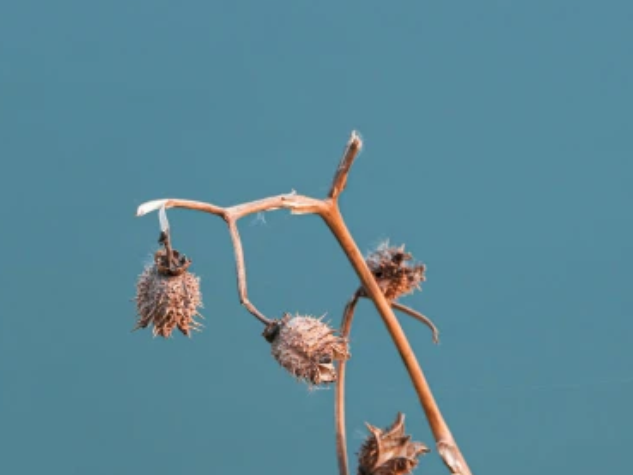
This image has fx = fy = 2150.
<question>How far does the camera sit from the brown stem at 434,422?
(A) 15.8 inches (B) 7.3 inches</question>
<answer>(A)</answer>
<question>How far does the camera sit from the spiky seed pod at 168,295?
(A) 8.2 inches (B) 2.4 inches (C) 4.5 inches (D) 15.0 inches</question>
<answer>(D)</answer>
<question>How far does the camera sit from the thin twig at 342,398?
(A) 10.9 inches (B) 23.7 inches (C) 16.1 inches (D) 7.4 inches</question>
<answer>(C)</answer>
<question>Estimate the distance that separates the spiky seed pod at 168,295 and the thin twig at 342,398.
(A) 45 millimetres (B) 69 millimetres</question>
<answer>(A)</answer>
